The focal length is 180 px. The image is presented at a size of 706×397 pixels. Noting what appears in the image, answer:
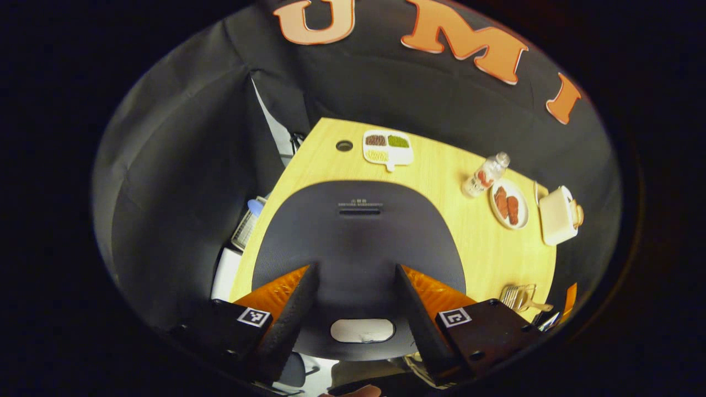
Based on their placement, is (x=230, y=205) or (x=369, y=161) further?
(x=230, y=205)

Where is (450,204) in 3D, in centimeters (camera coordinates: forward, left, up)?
(44.8, -28.2, -0.8)

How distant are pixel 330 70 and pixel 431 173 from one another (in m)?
0.530

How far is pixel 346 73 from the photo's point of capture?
1.455ft

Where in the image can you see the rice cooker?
(358, 242)

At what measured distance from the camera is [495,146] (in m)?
0.433

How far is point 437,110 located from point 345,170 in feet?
1.279

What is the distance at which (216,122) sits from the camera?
461mm

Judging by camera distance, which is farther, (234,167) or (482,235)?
(234,167)

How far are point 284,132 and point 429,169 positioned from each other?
2.781 ft

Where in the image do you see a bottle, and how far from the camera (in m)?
(485, 174), 0.352 m

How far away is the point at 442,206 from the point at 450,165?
181 mm

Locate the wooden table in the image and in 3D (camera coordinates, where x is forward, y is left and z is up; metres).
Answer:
[460,226], at (0.415, -0.296, -0.078)

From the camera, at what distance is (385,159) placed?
1.696 feet

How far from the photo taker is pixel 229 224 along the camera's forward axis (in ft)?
2.532

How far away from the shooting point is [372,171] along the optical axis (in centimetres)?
50.7

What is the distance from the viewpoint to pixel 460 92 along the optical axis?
1.166 ft

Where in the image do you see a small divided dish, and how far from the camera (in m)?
(387, 147), 0.544 m

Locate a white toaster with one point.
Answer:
[559, 215]

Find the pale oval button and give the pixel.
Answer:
(362, 331)

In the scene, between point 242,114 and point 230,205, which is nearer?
point 242,114

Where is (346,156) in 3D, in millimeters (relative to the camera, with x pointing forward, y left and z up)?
(540, 20, 161)

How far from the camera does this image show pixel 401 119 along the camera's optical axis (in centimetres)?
56.8
